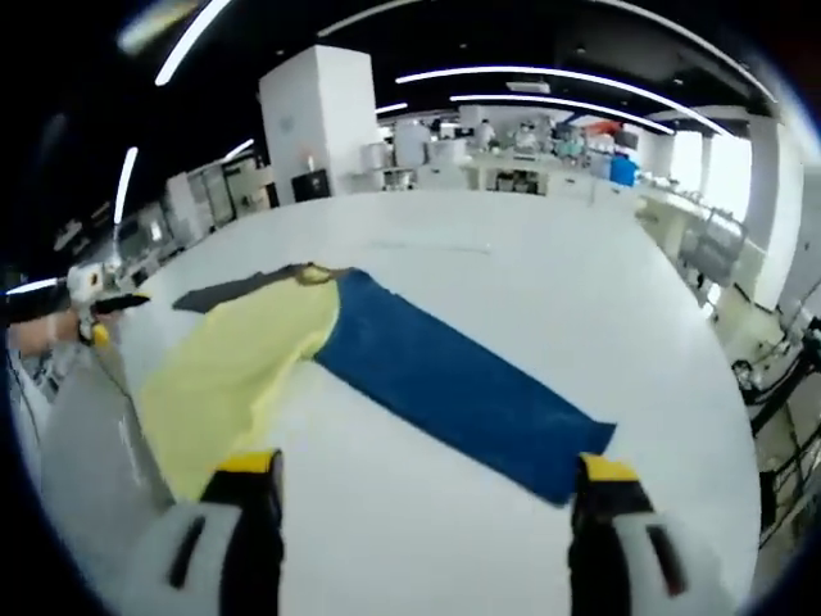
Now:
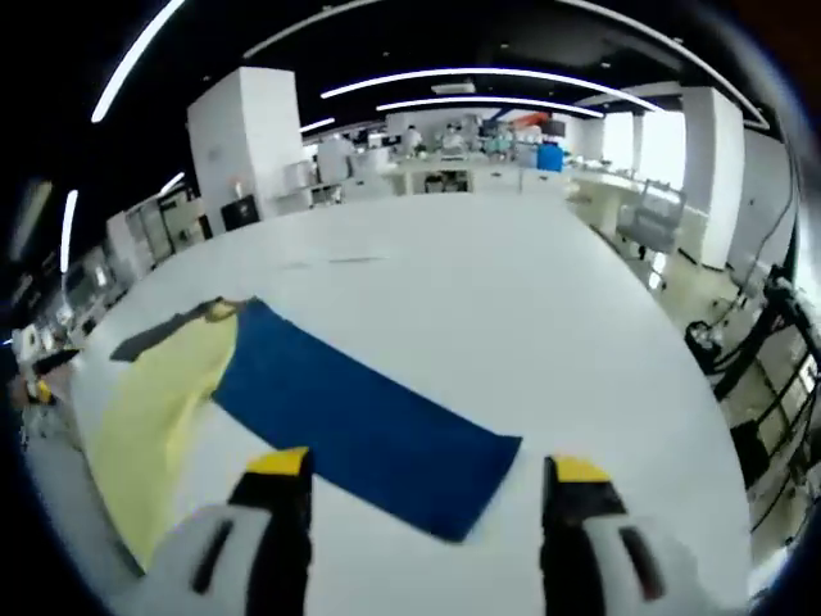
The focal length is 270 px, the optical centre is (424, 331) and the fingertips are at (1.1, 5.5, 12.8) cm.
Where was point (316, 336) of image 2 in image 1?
[430, 313]
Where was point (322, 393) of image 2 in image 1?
[444, 366]
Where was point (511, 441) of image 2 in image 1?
[605, 427]
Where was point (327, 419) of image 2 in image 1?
[450, 390]
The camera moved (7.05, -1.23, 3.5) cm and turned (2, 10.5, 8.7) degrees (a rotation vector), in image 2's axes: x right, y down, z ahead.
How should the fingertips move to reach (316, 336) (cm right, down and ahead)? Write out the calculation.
Match in image 1: (430, 313)
Lens distortion: too large to triangulate
Depth by eye: about 31.1 cm
Right of the camera: about -13.2 cm
Down from the camera: about 0.7 cm
From the fingertips = (right, down, depth) - fingertips = (-13.2, 0.7, 31.1) - (1.1, 5.5, 12.8) = (-14.3, -4.8, 18.3) cm
Between the fingers? no
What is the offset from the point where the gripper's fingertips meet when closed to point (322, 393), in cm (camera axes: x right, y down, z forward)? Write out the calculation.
Match in image 1: (444, 366)
Lens distortion: too large to triangulate
Depth by eye: about 23.8 cm
Right of the camera: about -9.6 cm
Down from the camera: about 5.9 cm
From the fingertips = (right, down, depth) - fingertips = (-9.6, 5.9, 23.8) - (1.1, 5.5, 12.8) = (-10.7, 0.4, 11.0) cm
Between the fingers? no
